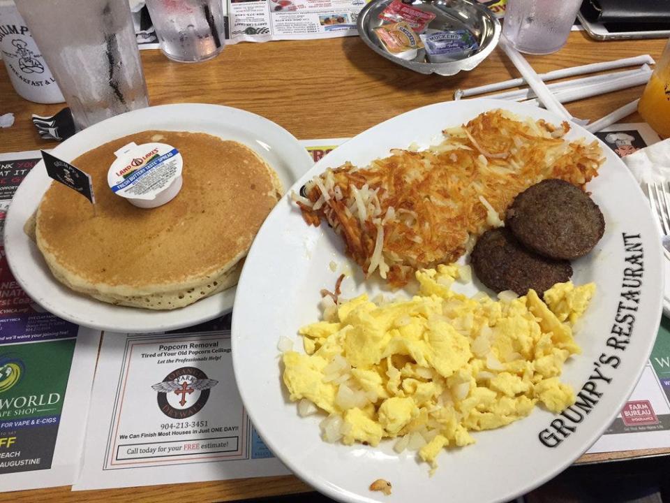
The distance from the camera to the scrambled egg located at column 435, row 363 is 330 millimetres.
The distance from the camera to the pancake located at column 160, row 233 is 383 millimetres.
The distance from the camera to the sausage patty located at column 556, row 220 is 386 millimetres.
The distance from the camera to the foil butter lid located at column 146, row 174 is 389 millimetres.
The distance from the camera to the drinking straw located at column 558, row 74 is 536 millimetres.
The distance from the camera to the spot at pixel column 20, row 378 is 379 millimetres.
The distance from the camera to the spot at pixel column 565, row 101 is 522 millimetres.
